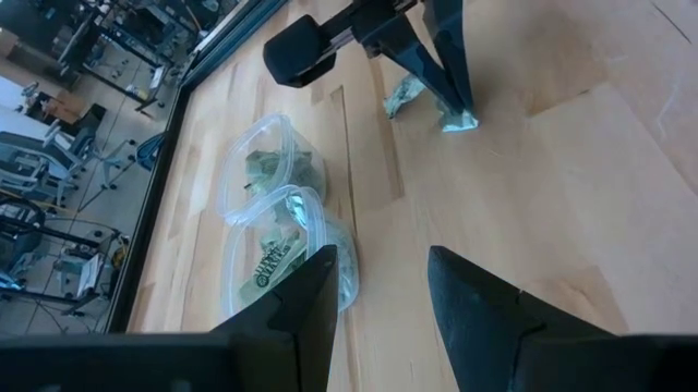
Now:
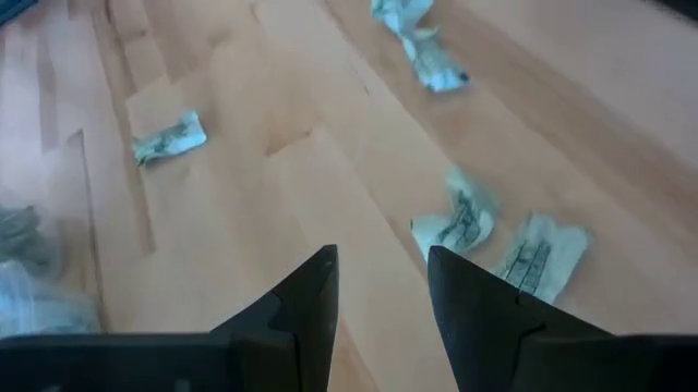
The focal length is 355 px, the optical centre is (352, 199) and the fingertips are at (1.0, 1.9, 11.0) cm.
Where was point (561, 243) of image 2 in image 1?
out of view
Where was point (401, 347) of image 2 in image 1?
out of view
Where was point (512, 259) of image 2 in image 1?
out of view
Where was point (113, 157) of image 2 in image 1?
[368, 111]
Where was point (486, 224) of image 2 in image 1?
out of view
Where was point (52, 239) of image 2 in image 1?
[320, 172]
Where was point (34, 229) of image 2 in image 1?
[311, 163]
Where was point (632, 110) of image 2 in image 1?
out of view
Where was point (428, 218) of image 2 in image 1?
out of view
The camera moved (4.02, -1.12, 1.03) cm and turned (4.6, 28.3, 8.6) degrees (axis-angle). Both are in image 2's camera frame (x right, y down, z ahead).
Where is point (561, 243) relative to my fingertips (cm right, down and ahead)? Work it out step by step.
Match in image 1: out of view, so can't triangulate
Depth by eye: about 14.7 cm
Right of the camera = (x - centre x) * depth / focal length = (561 - 352) * 14.7 / 355 = 8.7 cm
Down from the camera = (y - centre y) * depth / focal length = (243 - 199) * 14.7 / 355 = 1.8 cm
From the fingertips = (right, down, depth) - fingertips = (8.7, 1.8, 14.7) - (1.0, 1.9, 11.0) = (7.7, -0.1, 3.7) cm
Between the fingers? no
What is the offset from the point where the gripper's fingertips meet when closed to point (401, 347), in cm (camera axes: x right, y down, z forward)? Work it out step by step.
Match in image 1: out of view, so can't triangulate
Depth by eye: about 15.7 cm
Right of the camera = (x - centre x) * depth / focal length = (401 - 352) * 15.7 / 355 = 2.2 cm
Down from the camera = (y - centre y) * depth / focal length = (347 - 199) * 15.7 / 355 = 6.5 cm
From the fingertips = (right, down, depth) - fingertips = (2.2, 6.5, 15.7) - (1.0, 1.9, 11.0) = (1.2, 4.6, 4.7) cm
Between the fingers? no
